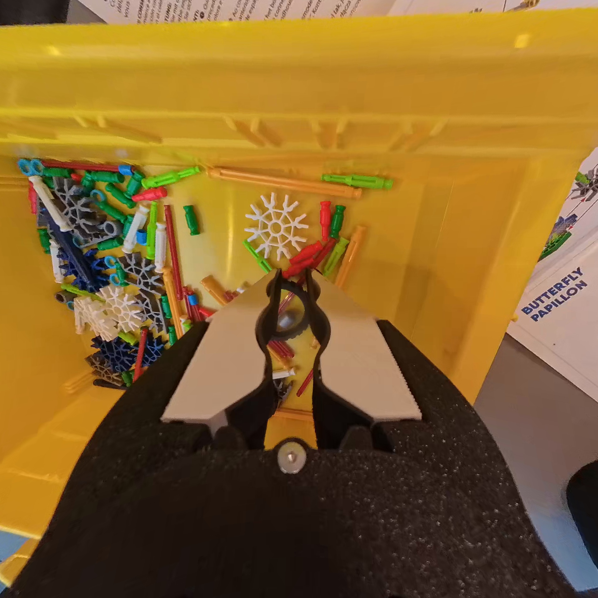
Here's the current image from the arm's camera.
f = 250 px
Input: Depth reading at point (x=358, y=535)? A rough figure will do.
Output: 4 cm
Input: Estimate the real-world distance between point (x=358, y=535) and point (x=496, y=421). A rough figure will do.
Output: 20 cm
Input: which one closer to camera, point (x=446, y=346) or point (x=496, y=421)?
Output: point (x=446, y=346)
